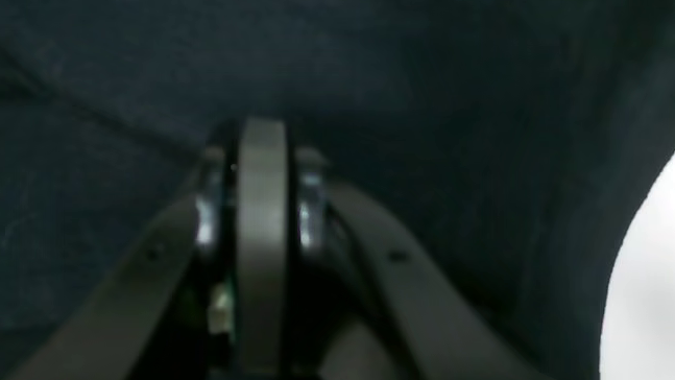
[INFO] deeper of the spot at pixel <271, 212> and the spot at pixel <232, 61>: The spot at pixel <232, 61>
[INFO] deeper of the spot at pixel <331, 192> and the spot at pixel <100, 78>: The spot at pixel <100, 78>
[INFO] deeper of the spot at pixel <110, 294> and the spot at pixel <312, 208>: The spot at pixel <312, 208>
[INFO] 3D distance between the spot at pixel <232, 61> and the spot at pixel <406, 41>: 0.047 metres
